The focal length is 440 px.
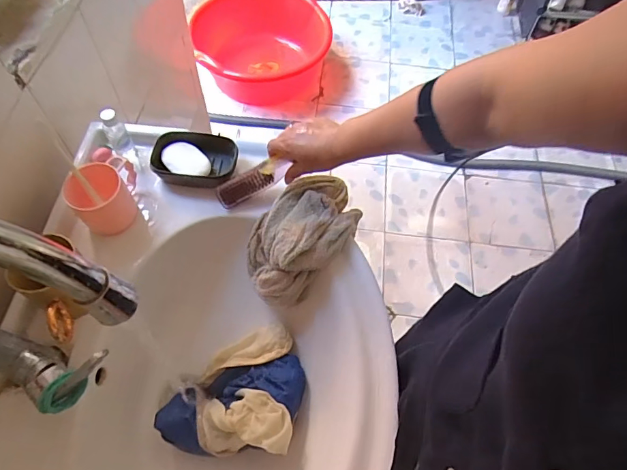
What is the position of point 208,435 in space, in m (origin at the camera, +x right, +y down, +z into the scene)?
(-0.140, 0.269, 0.590)

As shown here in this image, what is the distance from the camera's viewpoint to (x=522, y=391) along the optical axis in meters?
0.213

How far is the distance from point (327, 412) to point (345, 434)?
0.130 ft

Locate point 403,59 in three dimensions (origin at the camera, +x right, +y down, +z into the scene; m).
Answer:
(0.441, -0.859, 2.167)

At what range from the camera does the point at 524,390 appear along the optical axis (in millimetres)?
211

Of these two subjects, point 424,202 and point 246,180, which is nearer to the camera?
point 246,180

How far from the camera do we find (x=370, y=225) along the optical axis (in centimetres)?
159.3

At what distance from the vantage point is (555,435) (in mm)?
189

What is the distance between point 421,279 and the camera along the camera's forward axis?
1.507 m

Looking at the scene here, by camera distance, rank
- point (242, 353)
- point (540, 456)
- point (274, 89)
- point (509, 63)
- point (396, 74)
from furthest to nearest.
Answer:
1. point (396, 74)
2. point (274, 89)
3. point (242, 353)
4. point (509, 63)
5. point (540, 456)

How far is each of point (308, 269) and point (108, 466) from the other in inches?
14.55

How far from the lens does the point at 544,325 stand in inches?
8.11

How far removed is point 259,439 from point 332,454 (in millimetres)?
98

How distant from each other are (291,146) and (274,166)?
5.6 centimetres

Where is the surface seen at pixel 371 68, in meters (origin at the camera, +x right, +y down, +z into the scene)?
(0.274, -0.785, 2.082)

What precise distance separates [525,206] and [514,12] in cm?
129.2

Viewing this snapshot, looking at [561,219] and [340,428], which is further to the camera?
[561,219]

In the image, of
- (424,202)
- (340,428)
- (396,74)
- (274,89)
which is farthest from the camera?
(396,74)

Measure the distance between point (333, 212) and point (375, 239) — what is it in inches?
36.97

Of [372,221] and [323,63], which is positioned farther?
[323,63]

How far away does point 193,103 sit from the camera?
5.679ft

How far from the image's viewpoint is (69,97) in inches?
58.85

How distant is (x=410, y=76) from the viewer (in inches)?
82.87
